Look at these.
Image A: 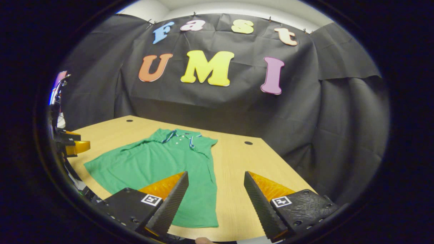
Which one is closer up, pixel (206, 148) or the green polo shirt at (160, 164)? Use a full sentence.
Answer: Weighing pixel (206, 148) against the green polo shirt at (160, 164) for camera distance, the nearer is the green polo shirt at (160, 164).
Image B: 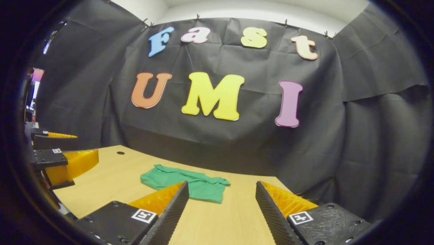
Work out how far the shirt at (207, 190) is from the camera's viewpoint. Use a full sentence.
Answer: From where the picture was taken, the shirt at (207, 190) is about 52.6 cm away.
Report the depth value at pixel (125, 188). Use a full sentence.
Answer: The camera is separated from pixel (125, 188) by 38.6 cm.
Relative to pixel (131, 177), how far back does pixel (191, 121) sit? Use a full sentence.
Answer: The range offset of pixel (191, 121) beyond pixel (131, 177) is 34.7 cm.
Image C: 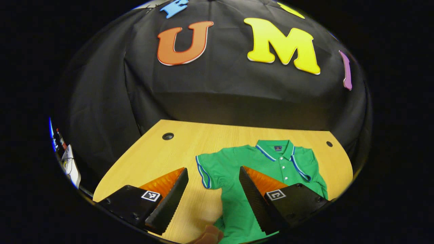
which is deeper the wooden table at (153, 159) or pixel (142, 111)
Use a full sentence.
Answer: From the camera's viewpoint, the farther of the wooden table at (153, 159) and pixel (142, 111) is pixel (142, 111).
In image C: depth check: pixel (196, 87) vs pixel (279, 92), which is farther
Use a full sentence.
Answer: Comparing pixel (279, 92) and pixel (196, 87), the more distant object is pixel (196, 87).
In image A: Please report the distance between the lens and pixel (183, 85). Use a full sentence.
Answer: As far as I can tell, pixel (183, 85) is 76.1 cm from the camera.
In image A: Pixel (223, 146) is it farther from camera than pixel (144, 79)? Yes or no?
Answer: no
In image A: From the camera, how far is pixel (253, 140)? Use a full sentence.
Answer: The z-distance from the camera to pixel (253, 140) is 71.7 cm.
